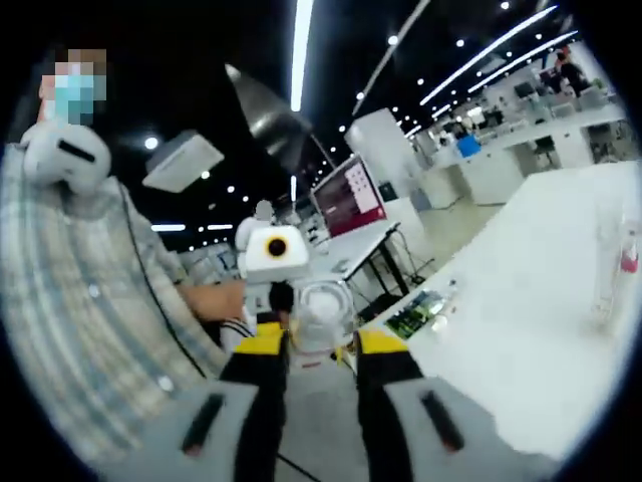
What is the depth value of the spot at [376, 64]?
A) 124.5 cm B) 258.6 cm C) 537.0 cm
B

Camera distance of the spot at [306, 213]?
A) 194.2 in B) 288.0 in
A

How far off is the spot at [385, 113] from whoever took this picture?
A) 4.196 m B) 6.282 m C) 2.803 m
A

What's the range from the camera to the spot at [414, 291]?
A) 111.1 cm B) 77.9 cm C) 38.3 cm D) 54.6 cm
D

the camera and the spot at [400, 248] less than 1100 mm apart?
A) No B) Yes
A

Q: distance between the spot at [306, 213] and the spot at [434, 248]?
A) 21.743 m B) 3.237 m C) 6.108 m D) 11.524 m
B

